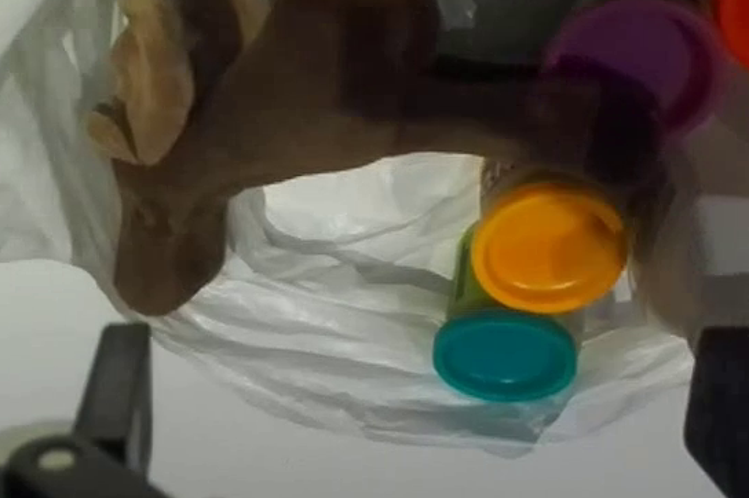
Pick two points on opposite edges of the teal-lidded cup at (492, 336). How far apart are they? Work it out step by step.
Real span ≈ 5.1 cm
Edge pixels: (450, 298), (557, 394)
Apparent span = √((557 − 450)² + (394 − 298)²) = 144 px
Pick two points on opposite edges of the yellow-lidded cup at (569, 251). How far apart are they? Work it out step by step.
Real span ≈ 5.3 cm
Edge pixels: (473, 233), (627, 263)
Apparent span = √((627 − 473)² + (263 − 233)²) = 157 px
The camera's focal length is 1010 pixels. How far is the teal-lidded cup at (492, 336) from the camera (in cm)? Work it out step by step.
Distance = focal length × real span / apparent span = 1010 × 5.1 / 144 = 35.8 cm
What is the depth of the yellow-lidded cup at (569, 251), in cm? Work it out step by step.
Distance = focal length × real span / apparent span = 1010 × 5.3 / 157 = 34.1 cm
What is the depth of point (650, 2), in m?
0.284
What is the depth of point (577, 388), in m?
0.371
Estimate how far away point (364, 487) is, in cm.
51.7
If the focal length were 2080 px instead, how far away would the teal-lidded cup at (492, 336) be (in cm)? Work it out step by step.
Distance = focal length × real span / apparent span = 2080 × 5.1 / 144 = 73.7 cm
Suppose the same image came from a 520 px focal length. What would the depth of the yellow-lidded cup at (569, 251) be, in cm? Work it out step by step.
Distance = focal length × real span / apparent span = 520 × 5.3 / 157 = 17.6 cm
